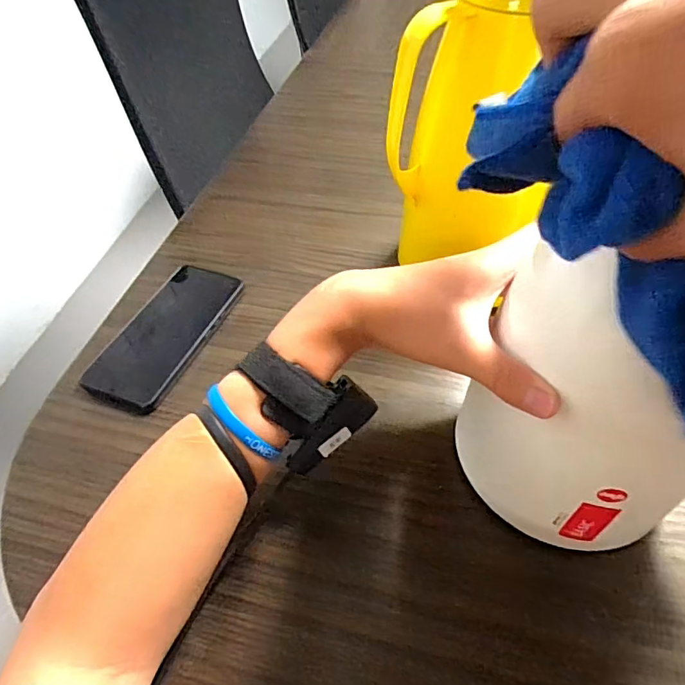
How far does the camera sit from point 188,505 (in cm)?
25.7

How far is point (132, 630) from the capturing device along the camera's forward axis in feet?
0.810

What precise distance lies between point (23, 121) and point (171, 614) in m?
1.414

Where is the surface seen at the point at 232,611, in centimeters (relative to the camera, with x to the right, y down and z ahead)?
(-7.1, 17.2, 31.4)

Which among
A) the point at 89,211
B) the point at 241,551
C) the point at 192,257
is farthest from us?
the point at 89,211

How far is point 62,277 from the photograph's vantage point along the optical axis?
1.525 meters

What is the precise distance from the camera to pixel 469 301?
0.927ft

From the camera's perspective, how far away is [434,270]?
11.46 inches

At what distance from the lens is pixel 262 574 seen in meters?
0.328

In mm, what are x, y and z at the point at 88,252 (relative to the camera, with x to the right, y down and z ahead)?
(-837, -296, 1619)

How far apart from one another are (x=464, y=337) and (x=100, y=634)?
0.779 ft

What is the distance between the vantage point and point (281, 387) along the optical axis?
0.276m

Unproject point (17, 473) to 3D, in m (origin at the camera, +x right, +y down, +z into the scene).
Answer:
(-0.248, 0.100, 0.374)

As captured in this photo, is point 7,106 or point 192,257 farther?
point 7,106

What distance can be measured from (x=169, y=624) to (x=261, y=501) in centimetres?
9.2

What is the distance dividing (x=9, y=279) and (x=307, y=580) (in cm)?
132.3

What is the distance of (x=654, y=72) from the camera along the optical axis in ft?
0.372

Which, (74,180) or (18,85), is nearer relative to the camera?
(18,85)

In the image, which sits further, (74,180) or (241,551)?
(74,180)

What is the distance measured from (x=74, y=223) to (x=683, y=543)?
5.508 ft

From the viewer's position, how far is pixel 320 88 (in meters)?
0.796

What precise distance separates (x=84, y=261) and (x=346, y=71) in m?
1.188

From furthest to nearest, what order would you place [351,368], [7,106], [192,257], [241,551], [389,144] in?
[7,106] > [192,257] > [351,368] > [389,144] > [241,551]
